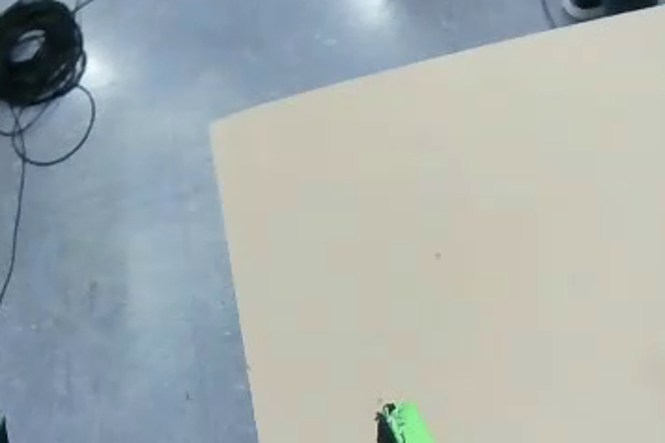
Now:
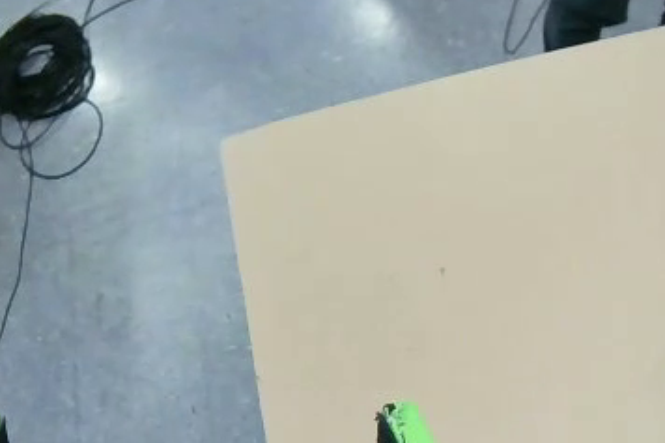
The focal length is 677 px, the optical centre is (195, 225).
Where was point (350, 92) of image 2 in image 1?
[344, 75]
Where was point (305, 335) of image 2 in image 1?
[296, 325]
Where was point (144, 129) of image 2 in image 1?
[137, 114]
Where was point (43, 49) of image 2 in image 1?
[35, 35]
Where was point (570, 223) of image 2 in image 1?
[569, 208]
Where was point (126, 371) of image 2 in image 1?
[120, 358]
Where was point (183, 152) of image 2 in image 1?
[176, 137]
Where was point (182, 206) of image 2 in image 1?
[175, 191]
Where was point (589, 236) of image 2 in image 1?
[588, 222]
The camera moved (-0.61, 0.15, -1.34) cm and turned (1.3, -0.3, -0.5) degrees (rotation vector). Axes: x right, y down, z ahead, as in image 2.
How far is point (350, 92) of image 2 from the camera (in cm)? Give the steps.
Match in image 1: (344, 75)
Lens distortion: small
Corrected for the turn = (344, 75) rotated by (-1.3, 0.3, 0.5) degrees = (348, 92)
Shift in x = 348 - 350 = -2 px, too small to triangulate
Depth by eye ≈ 153.2 cm
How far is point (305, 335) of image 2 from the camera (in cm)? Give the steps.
Match in image 1: (296, 325)
Lens distortion: small
Corrected for the turn = (296, 325) rotated by (-1.3, 0.3, 0.5) degrees = (299, 342)
Shift in y = 342 - 335 = 7 px, too small to triangulate
Depth by eye ≈ 43.1 cm
